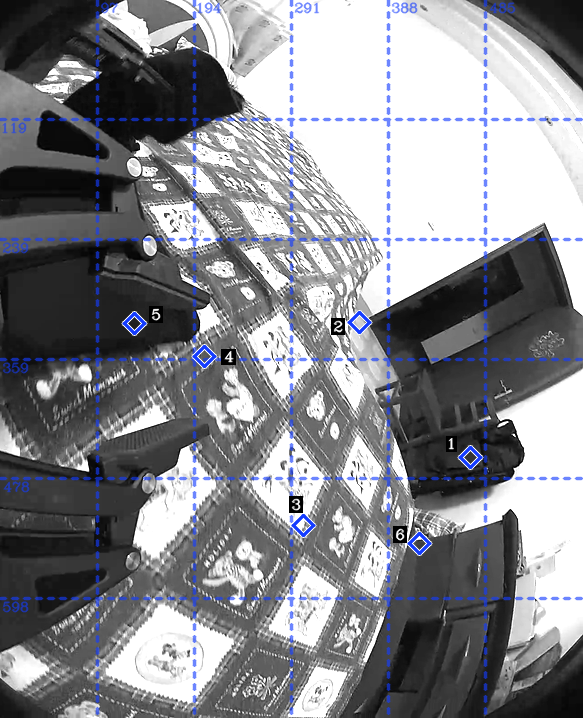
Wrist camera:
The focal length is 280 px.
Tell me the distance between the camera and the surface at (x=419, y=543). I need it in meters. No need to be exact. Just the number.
0.70
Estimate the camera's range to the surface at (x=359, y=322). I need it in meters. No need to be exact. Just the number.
2.39
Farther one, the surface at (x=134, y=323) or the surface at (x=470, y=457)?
surface at (x=470, y=457)
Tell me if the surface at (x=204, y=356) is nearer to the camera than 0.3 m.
yes
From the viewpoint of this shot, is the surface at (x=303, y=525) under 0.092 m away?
no
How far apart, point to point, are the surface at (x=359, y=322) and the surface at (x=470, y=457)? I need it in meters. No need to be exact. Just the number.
1.51
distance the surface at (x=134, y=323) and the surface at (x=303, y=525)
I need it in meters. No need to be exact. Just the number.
0.23
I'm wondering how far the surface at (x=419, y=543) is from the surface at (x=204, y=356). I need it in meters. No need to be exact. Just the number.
0.97
